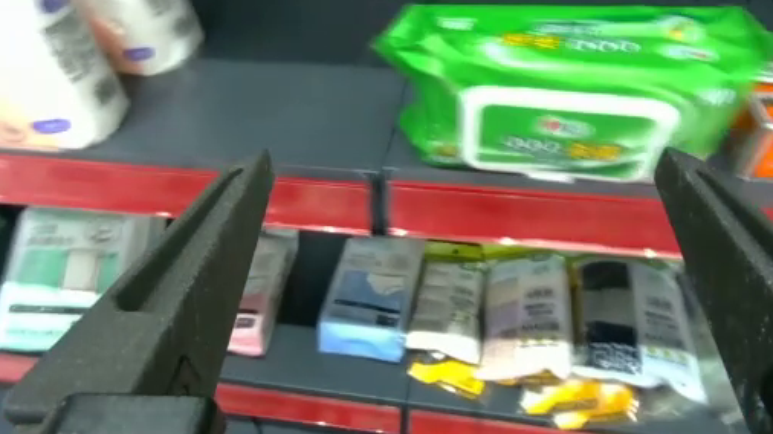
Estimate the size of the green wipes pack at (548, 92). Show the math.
Physical size ≈ 17.5 cm
Edges: (417, 91), (748, 94)
Apparent size = √((748 − 417)² + (94 − 91)²) = 331 px
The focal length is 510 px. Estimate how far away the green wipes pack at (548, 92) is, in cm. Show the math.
Distance from the camera = focal length × physical size ÷ apparent size = 510 × 17.5 ÷ 331 = 27.0 cm
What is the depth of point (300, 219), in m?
0.36
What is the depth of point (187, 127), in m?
0.40
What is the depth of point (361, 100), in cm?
41.9
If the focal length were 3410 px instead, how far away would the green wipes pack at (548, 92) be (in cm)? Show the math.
Distance from the camera = focal length × physical size ÷ apparent size = 3410 × 17.5 ÷ 331 = 180.3 cm
